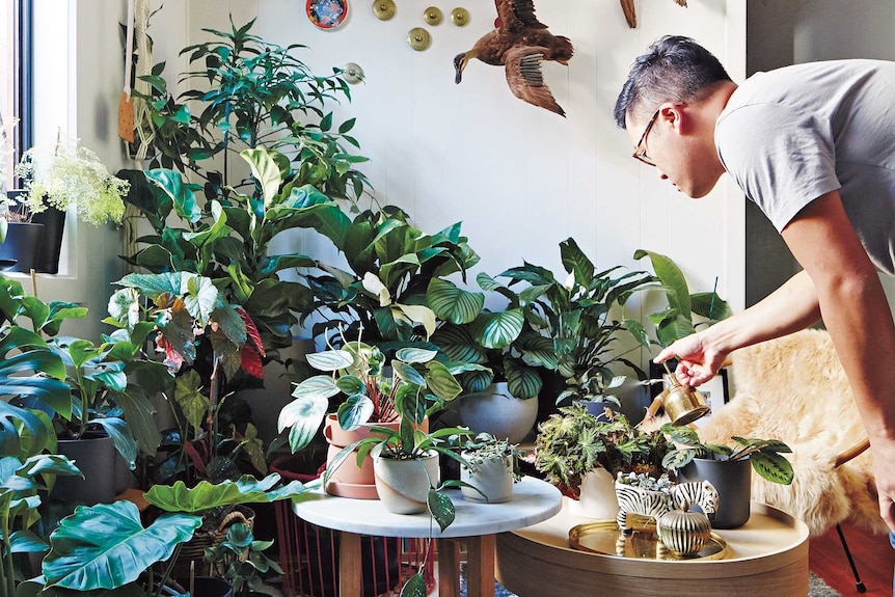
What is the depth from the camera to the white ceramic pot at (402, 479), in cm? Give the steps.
Edge pixels: (375, 481), (440, 481)
Actual size parallel to the image plane ≈ 11.9 cm
Size in the image = 440 - 375 = 65 px
Focal length ≈ 790 px
Distance = focal length · actual size / size in the image = 790 · 11.9 / 65 = 144.6 cm
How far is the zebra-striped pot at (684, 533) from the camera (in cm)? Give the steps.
Edge pixels: (656, 530), (711, 530)
Actual size parallel to the image plane ≈ 9.8 cm
Size in the image = 711 - 656 = 55 px
Distance = focal length · actual size / size in the image = 790 · 9.8 / 55 = 140.8 cm
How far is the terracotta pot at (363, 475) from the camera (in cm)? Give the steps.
Edge pixels: (322, 430), (428, 430)
Actual size parallel to the image plane ≈ 21.0 cm
Size in the image = 428 - 322 = 106 px
Distance = focal length · actual size / size in the image = 790 · 21.0 / 106 = 156.5 cm
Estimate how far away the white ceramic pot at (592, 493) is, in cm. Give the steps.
Edge pixels: (595, 468), (595, 519)
Actual size parallel to the image plane ≈ 11.0 cm
Size in the image = 519 - 468 = 51 px
Distance = focal length · actual size / size in the image = 790 · 11.0 / 51 = 170.4 cm
